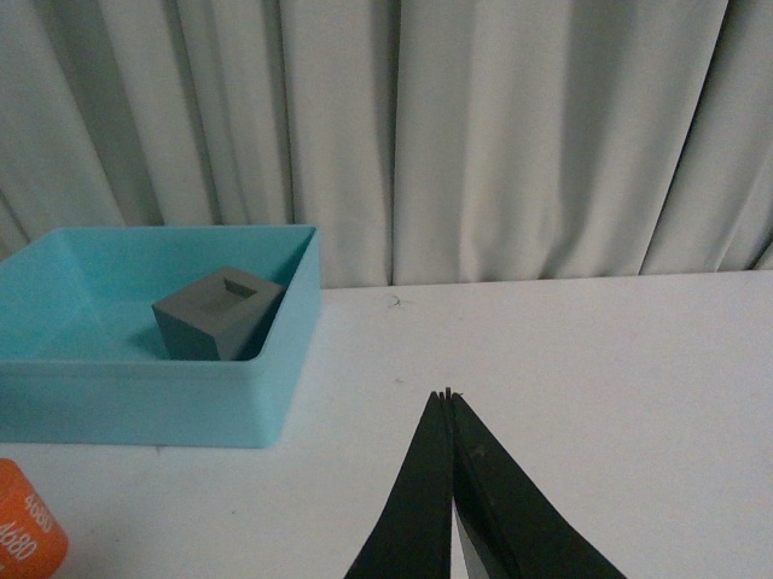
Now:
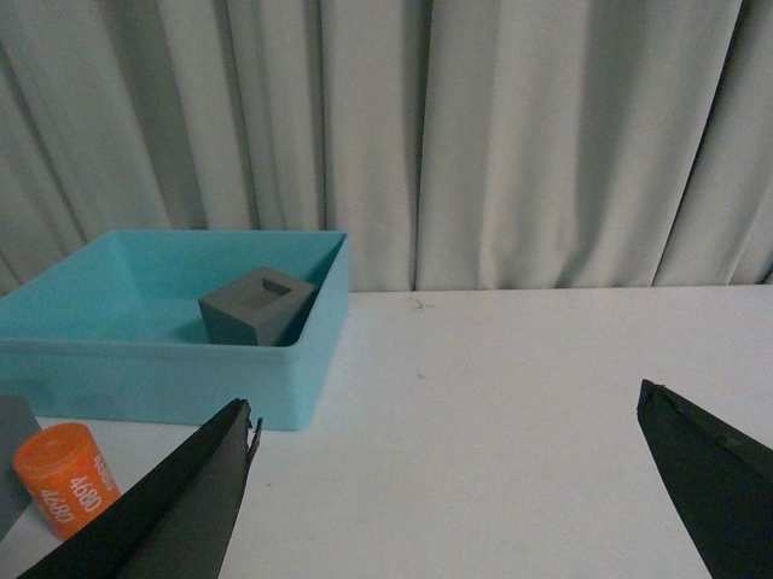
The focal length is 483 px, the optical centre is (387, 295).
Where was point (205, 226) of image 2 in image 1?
[161, 220]
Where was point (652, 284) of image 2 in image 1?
[640, 272]
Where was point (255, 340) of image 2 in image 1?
[215, 350]
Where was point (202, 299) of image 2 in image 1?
[157, 305]
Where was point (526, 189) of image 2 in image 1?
[507, 176]
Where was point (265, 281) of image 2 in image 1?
[227, 282]
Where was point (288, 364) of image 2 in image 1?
[250, 379]
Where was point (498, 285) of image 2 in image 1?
[479, 277]
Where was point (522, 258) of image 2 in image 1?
[504, 249]
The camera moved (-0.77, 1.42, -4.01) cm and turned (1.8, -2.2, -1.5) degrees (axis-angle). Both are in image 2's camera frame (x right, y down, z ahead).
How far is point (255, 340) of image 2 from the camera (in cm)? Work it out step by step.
Match in image 1: (215, 350)
Lens distortion: small
With the camera's turn undone = (215, 350) rotated by (-1.8, 2.2, 1.5) degrees = (233, 360)
Parallax in x = 233 - 255 = -22 px
Pixels from centre = 233 - 387 = -154 px
Depth = (focal length * move right - pixels from centre * move ahead) / parallax = (483 * (-0.77) - (-154) * (-4.01)) / (-22) = (-371.91 - 617.54) / (-22) = -989.45 / (-22) = 45.0 cm
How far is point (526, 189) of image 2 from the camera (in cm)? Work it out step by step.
Match in image 1: (507, 176)
Lens distortion: small
With the camera's turn undone = (507, 176) rotated by (-1.8, 2.2, 1.5) degrees = (529, 194)
Parallax in y = 194 - 189 = 5 px, too small to triangulate
Depth ≈ 59.2 cm
